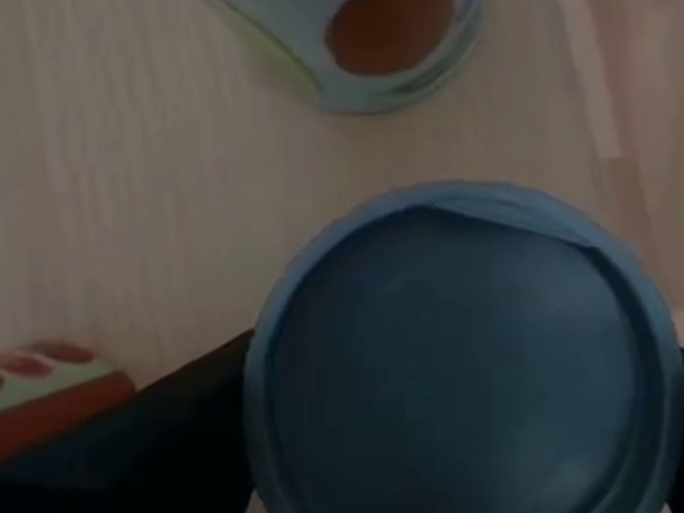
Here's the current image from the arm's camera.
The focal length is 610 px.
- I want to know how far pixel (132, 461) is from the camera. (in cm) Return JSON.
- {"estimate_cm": 6.4}
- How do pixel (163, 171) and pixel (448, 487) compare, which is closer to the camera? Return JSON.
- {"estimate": "pixel (448, 487)"}
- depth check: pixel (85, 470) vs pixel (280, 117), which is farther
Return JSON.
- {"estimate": "pixel (280, 117)"}
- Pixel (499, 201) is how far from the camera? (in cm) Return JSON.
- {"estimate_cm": 8.8}
